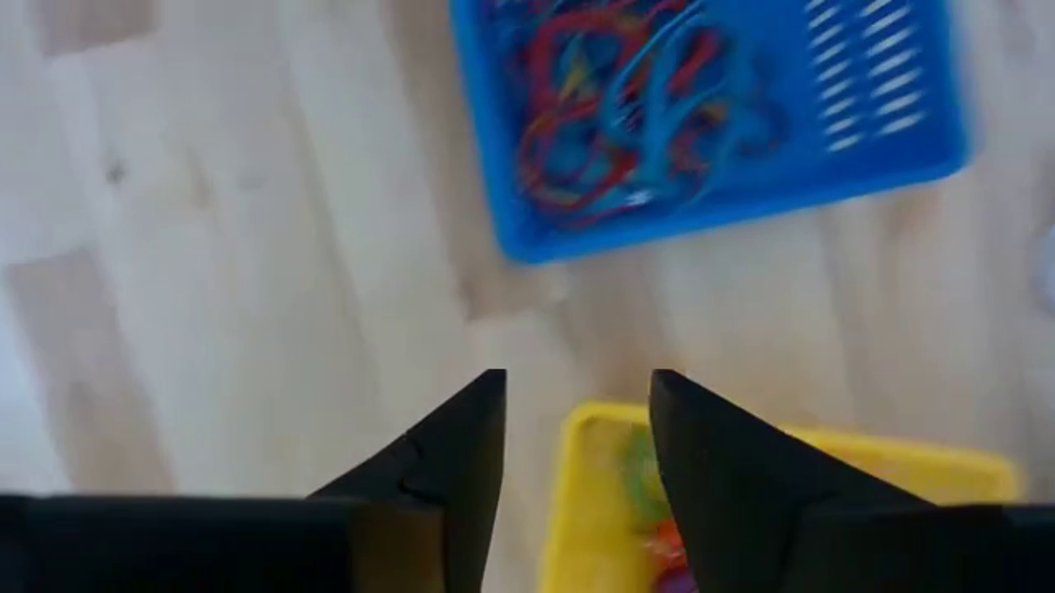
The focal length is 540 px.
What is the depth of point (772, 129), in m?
0.220
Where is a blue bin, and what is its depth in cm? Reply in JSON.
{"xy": [709, 114], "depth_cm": 21.3}
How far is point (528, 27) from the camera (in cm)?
20.1
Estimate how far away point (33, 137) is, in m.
0.212
